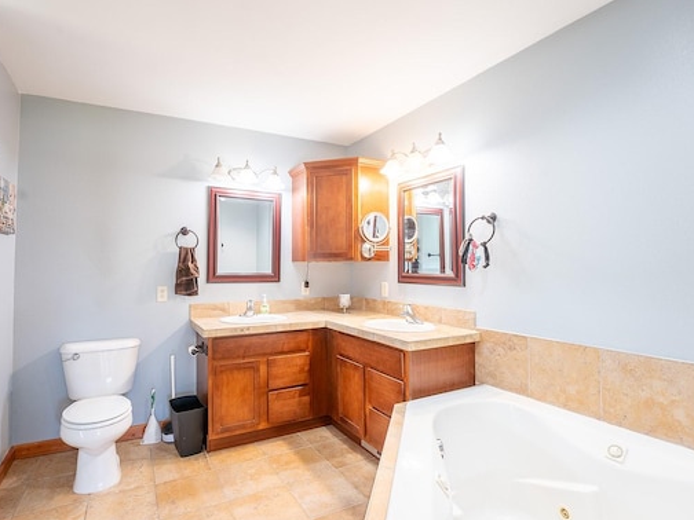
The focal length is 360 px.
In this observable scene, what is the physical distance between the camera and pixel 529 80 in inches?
81.0

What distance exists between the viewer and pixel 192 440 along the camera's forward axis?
2.28 meters

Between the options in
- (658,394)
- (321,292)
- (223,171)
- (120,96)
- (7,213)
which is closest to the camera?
(658,394)

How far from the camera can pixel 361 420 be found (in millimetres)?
2399

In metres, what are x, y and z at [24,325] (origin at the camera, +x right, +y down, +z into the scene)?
(-2.17, 0.44, 2.17)

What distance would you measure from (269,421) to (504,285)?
181cm

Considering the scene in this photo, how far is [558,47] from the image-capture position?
1.93 metres

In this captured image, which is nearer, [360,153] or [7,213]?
[7,213]

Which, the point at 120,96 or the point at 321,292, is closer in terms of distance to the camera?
the point at 120,96

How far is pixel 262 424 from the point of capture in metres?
2.48

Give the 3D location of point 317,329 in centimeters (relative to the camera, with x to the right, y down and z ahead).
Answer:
(-24, 54, 274)

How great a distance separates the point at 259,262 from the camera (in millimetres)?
3045

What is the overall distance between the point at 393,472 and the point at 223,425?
4.86ft

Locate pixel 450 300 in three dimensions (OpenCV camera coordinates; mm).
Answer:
(681, 272, 2482)

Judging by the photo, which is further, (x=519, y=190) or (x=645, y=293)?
(x=519, y=190)

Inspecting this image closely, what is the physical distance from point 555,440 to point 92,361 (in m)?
2.64

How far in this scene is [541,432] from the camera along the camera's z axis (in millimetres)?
1793

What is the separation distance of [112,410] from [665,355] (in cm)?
273

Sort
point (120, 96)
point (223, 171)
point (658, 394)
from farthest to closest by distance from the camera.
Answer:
point (223, 171) > point (120, 96) > point (658, 394)

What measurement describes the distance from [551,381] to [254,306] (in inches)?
83.4

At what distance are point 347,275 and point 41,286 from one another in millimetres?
2448

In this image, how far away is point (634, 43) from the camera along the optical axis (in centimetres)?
167

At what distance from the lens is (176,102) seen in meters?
2.46
